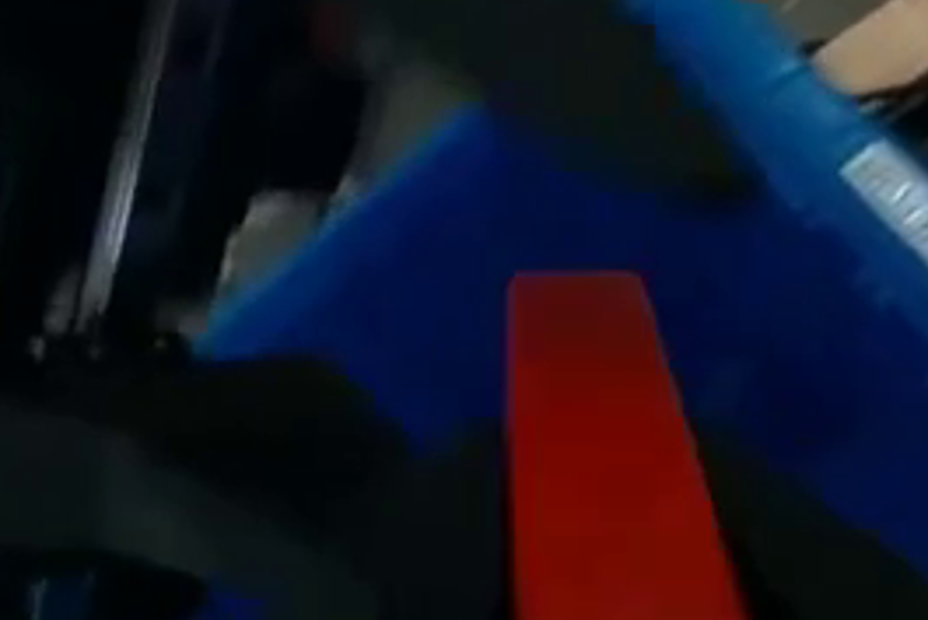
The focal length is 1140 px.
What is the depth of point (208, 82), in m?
0.156
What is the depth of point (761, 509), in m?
0.084
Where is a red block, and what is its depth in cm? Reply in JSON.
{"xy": [614, 506], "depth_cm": 8.4}
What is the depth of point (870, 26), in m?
0.633
